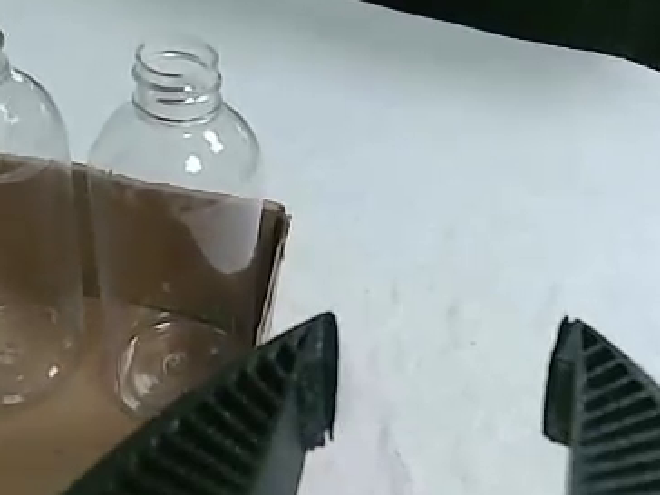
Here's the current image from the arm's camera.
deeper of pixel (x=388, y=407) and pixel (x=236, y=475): Pixel (x=388, y=407).
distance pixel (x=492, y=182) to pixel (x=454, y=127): 40mm.
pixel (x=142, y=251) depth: 215mm.
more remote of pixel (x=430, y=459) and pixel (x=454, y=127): Pixel (x=454, y=127).
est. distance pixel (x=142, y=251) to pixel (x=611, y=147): 243mm.
